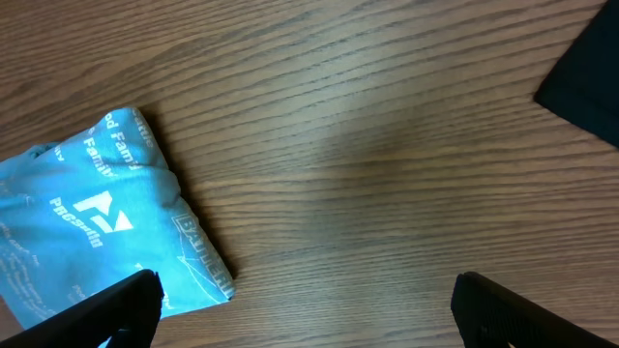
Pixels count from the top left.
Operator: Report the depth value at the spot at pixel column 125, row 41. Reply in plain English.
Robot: From where the picture was taken, the spot at pixel column 125, row 41 is about 265mm away.
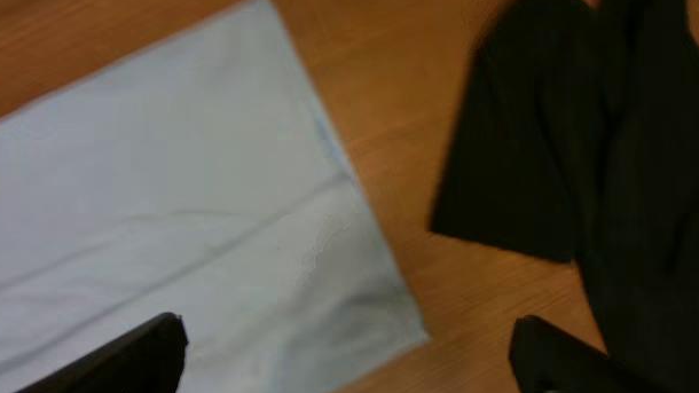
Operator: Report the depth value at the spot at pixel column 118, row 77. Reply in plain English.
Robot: From where the picture was taken, the spot at pixel column 118, row 77 is about 337mm away.
